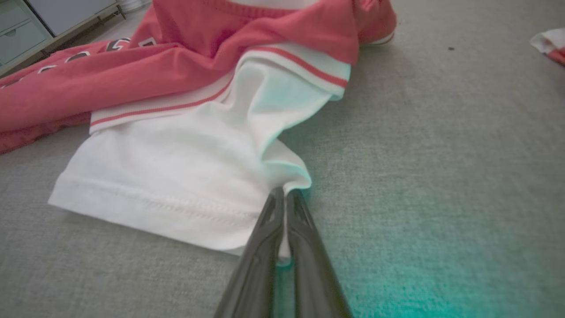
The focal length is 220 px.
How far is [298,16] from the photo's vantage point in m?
0.09

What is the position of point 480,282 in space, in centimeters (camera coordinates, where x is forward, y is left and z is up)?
(7.0, -6.7, -3.6)

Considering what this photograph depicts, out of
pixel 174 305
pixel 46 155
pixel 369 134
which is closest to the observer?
pixel 174 305

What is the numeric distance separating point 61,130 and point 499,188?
0.26 m

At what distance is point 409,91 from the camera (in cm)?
12.3

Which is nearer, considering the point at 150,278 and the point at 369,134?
the point at 150,278

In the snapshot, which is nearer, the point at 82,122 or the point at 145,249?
the point at 145,249

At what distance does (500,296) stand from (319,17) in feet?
0.41

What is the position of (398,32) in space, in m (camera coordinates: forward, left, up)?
(0.169, -0.091, 0.114)

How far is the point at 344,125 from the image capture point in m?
0.12

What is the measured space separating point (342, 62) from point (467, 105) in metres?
0.07

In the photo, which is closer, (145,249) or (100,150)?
(145,249)

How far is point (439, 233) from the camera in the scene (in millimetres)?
80

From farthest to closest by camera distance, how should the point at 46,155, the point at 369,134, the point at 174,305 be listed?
the point at 46,155, the point at 369,134, the point at 174,305

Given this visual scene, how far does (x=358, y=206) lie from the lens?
3.54 inches

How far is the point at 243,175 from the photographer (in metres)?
0.10

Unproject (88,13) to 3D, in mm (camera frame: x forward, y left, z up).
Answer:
(1845, 1755, 1474)

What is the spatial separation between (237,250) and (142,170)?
0.07 metres

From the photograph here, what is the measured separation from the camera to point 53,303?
0.289 ft

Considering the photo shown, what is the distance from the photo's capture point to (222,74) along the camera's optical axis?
0.407ft

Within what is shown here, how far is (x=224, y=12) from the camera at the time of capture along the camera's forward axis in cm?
10.9

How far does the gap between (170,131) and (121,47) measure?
0.10m

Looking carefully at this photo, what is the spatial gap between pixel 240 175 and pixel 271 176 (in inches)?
0.66
